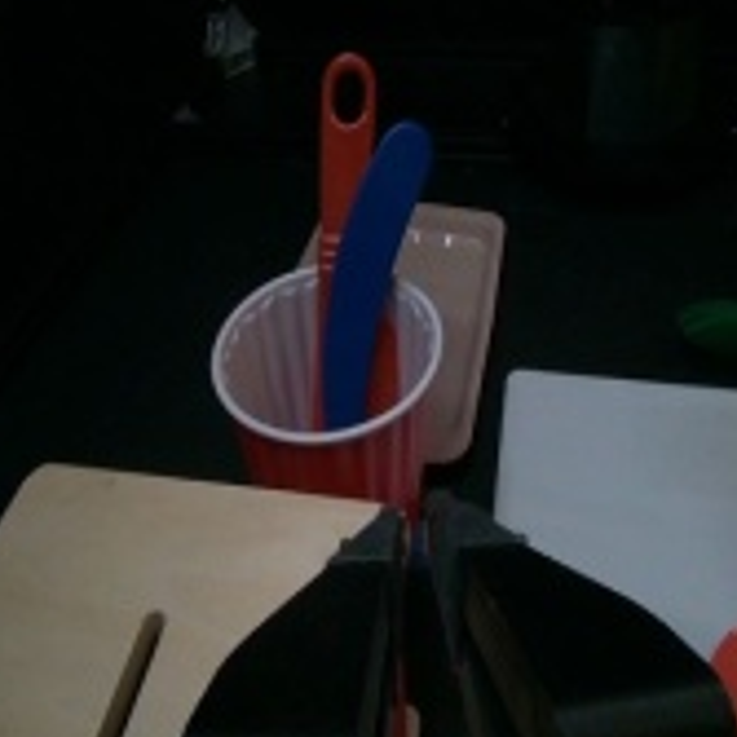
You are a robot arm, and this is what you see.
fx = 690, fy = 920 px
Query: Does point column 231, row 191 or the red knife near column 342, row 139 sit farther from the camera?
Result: Point column 231, row 191
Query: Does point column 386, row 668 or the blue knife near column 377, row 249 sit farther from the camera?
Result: The blue knife near column 377, row 249
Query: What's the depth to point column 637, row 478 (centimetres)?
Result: 35.6 centimetres
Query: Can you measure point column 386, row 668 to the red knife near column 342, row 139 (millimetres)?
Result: 230 millimetres
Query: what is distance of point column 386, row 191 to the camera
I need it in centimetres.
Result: 29.5 centimetres
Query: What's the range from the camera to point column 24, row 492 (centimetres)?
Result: 24.9 centimetres
